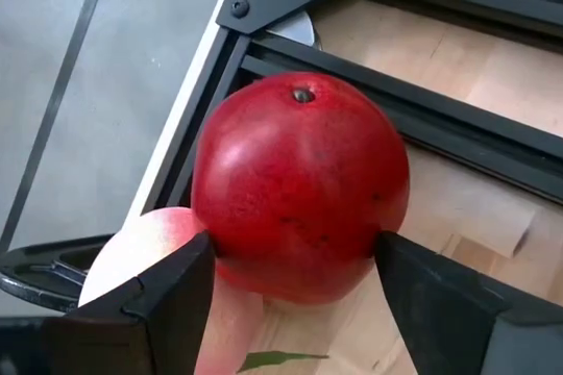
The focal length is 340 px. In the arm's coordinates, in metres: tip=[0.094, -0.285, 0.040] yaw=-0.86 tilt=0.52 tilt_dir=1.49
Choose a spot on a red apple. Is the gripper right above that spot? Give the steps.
Red apple: at (299, 188)
Spot straight below the gripper: (302, 245)
Offset right in the picture ≈ 0.004 m
Offset up in the picture ≈ 0.018 m
Picture right, in the arm's axes = (cos(yaw), sin(yaw)) = (cos(-0.86), sin(-0.86)) = (0.652, -0.758)
Picture up, in the arm's axes = (-sin(yaw), cos(yaw)) = (0.758, 0.652)
Move = offset right * picture right + offset up * picture up = 0.004 * (0.652, -0.758) + 0.018 * (0.758, 0.652) = (0.016, 0.009) m
New position = tip + move = (0.094, -0.285) + (0.016, 0.009) = (0.110, -0.276) m
Length of the move = sqrt(0.016^2 + 0.009^2) = 0.018 m
Lined up (within 0.02 m)? 0.018 < 0.02, so yes
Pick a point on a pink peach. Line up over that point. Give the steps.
Pink peach: at (150, 238)
Spot straight below the gripper: (302, 245)
Offset right in the picture ≈ -0.054 m
Offset up in the picture ≈ 0.000 m
Picture right, in the arm's axes = (cos(yaw), sin(yaw)) = (cos(-0.86), sin(-0.86)) = (0.652, -0.758)
Picture up, in the arm's axes = (-sin(yaw), cos(yaw)) = (0.758, 0.652)
Move = offset right * picture right + offset up * picture up = -0.054 * (0.652, -0.758) + 0.000 * (0.758, 0.652) = (-0.035, 0.041) m
New position = tip + move = (0.094, -0.285) + (-0.035, 0.041) = (0.059, -0.244) m
Length of the move = sqrt((-0.035)^2 + 0.041^2) = 0.054 m
Lined up before moving (within 0.02 m)? 0.054 >= 0.02, so no
